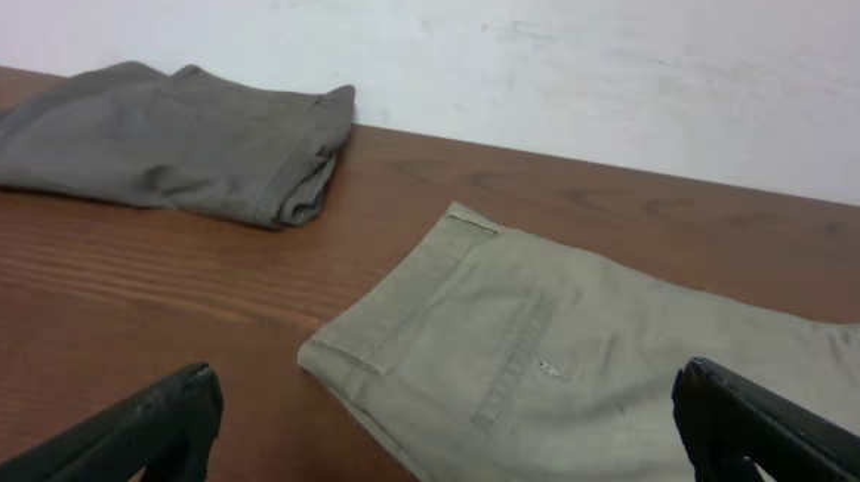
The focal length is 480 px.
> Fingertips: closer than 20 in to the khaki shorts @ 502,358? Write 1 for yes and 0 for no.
1
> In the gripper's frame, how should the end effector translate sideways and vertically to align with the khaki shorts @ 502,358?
1.4 in to the right; 6.0 in down
